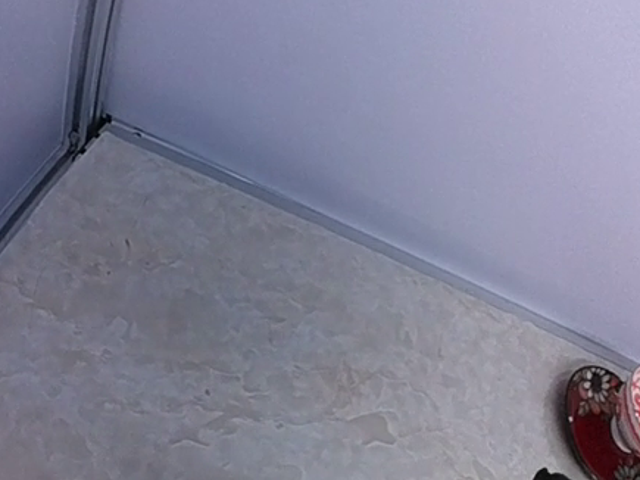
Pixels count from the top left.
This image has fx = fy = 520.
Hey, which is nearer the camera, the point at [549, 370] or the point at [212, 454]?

the point at [212, 454]

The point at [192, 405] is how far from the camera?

about 35.0 cm

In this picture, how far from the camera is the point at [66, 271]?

about 37.6 cm

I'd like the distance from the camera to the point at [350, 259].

about 50.7 cm

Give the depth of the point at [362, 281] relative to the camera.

about 49.5 cm

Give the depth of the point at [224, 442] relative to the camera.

about 34.2 cm

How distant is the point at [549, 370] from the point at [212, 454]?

about 37.7 cm

